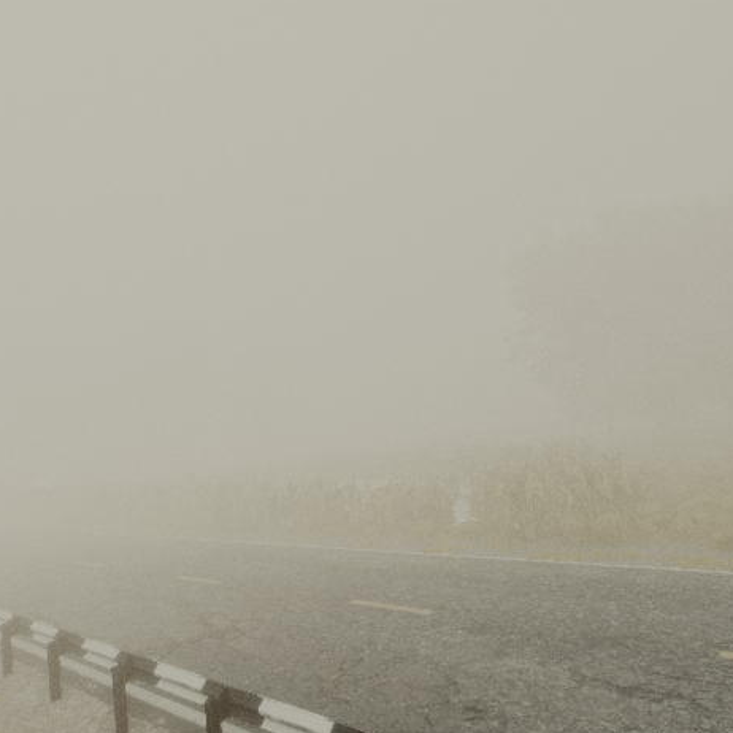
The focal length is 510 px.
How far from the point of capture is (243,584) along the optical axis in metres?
11.6

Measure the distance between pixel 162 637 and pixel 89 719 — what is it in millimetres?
2175

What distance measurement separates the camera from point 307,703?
20.8 feet

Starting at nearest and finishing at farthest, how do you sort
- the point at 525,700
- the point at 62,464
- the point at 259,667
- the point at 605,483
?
the point at 525,700 < the point at 259,667 < the point at 605,483 < the point at 62,464

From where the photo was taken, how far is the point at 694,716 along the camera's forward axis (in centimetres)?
504

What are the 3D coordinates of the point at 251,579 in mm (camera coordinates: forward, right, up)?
(11963, -2713, -5061)

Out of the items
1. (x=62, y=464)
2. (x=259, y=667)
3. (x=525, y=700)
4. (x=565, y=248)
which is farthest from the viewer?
(x=62, y=464)

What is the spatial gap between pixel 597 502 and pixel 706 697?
833cm

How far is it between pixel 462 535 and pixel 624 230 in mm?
31566

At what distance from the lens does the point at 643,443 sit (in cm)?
2956

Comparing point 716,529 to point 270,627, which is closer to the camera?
point 270,627

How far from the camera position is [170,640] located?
900 centimetres

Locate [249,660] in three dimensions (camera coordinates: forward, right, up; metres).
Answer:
(7.74, -1.78, -4.52)

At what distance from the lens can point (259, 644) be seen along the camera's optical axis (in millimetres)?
8237

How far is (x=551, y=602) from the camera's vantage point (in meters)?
8.37

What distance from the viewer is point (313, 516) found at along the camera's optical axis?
64.5 ft

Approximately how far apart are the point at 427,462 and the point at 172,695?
2404 centimetres

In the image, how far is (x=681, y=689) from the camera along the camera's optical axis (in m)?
5.50

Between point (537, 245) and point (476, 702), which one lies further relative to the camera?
point (537, 245)

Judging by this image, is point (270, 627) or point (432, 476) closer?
point (270, 627)
